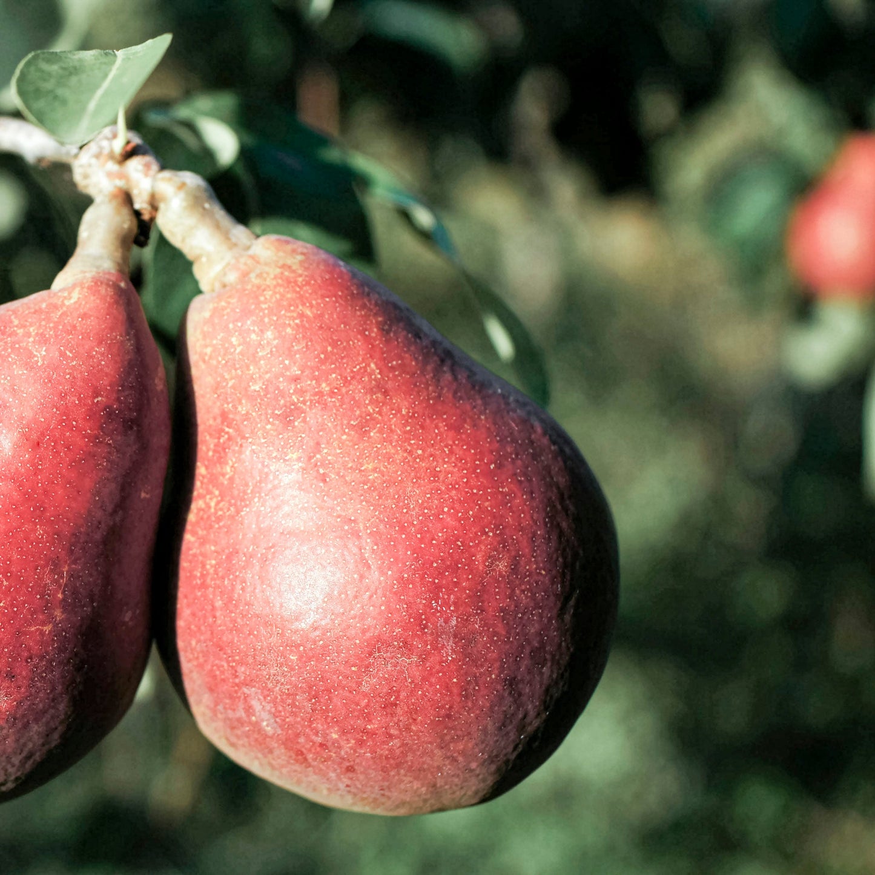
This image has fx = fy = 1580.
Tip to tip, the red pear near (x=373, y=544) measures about 0.098 metres.
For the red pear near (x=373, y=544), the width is 0.065 metres.
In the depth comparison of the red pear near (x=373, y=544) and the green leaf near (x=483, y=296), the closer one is the red pear.
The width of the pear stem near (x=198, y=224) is 0.010 metres.
